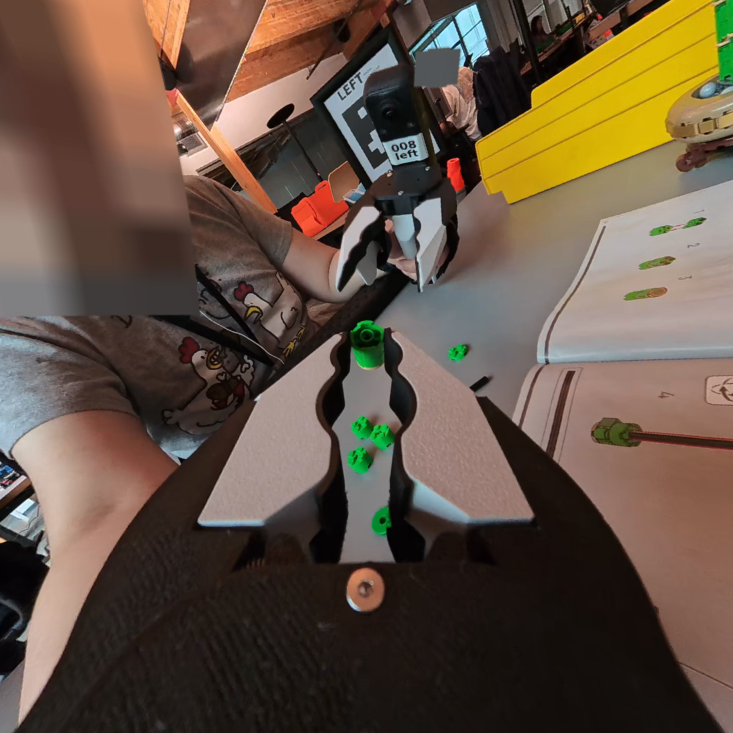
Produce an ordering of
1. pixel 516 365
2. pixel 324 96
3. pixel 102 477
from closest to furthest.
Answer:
pixel 516 365
pixel 102 477
pixel 324 96

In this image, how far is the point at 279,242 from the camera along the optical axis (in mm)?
581

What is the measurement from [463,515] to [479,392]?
0.174 meters

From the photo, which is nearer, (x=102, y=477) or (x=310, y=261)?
(x=102, y=477)

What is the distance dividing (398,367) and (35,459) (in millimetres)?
354

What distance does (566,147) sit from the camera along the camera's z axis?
39.3 cm

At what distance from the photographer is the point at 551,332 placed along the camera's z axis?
214mm

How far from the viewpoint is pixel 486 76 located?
2.642 meters

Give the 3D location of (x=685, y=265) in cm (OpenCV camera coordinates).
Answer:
(19.9, -6.3, 19.9)

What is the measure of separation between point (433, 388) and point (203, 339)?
17.78 inches

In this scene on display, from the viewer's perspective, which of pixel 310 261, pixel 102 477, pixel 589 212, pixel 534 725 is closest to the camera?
pixel 534 725

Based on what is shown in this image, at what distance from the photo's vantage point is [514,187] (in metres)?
0.462

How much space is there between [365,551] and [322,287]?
0.497 meters

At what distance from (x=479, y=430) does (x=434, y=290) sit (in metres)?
0.349

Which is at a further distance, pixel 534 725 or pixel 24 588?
pixel 24 588

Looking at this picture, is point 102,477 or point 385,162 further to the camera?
point 385,162

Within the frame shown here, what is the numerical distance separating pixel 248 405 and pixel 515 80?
3.991 meters

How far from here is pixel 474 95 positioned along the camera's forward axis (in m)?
2.708

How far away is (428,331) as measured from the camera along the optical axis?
1.107ft

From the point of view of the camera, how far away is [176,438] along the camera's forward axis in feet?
1.556

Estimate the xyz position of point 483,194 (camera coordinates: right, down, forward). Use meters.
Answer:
(0.228, -0.335, 0.624)

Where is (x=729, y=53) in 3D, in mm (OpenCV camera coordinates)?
(273, -235, 237)

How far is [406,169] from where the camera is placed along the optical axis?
1.090 feet
